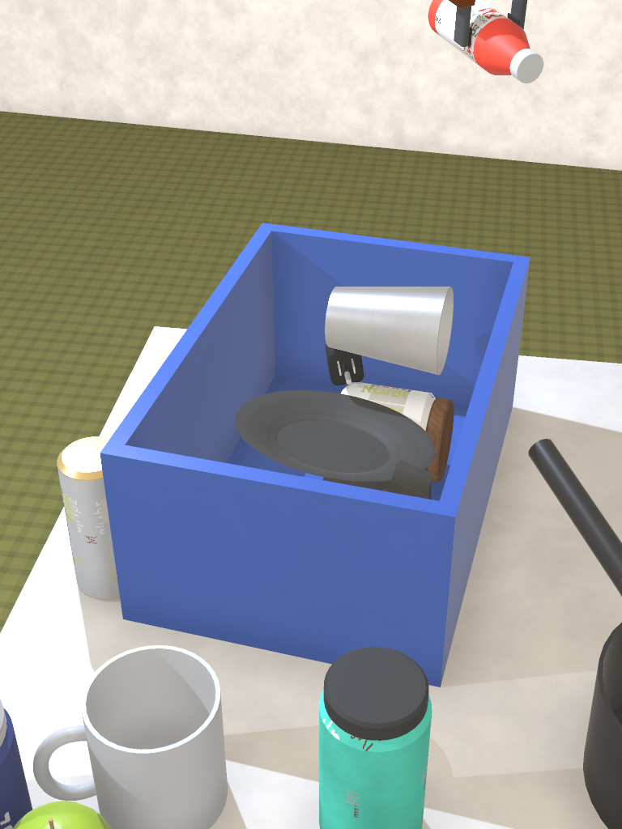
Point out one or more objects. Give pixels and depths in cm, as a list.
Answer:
- mug (144,718): 82.8 cm
- cup (393,324): 99.1 cm

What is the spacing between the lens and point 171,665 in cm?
79.9

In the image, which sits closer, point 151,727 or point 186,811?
point 186,811

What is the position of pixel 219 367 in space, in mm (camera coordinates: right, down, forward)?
(-81, -41, 1043)

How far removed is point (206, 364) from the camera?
1009 millimetres

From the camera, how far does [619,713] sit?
0.864 meters

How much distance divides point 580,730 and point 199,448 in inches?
15.49

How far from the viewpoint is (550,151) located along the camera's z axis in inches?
124.78

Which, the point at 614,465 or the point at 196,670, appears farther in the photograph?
the point at 614,465

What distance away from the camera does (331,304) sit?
1012mm

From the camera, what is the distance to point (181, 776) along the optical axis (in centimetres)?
74.3

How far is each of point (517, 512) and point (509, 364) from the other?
132 mm

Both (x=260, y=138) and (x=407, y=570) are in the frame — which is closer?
(x=407, y=570)

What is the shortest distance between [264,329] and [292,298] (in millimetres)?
42

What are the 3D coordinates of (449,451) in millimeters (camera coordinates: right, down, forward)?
(127, 34, 1083)

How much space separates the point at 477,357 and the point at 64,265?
177.5 centimetres

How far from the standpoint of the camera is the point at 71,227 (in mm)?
2893

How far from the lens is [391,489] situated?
0.989 metres
